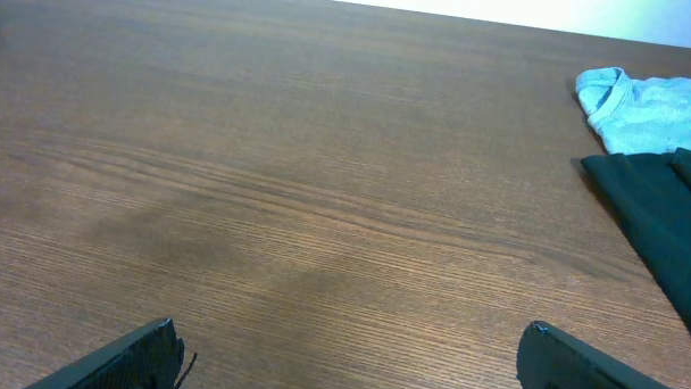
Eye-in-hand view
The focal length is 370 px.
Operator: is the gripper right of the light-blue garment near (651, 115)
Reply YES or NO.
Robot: NO
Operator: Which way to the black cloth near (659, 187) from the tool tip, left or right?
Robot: right
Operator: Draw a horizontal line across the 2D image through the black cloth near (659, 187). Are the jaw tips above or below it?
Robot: below
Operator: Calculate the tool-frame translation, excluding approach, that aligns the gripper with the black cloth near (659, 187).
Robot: 25.3 cm to the right, 4.1 cm down
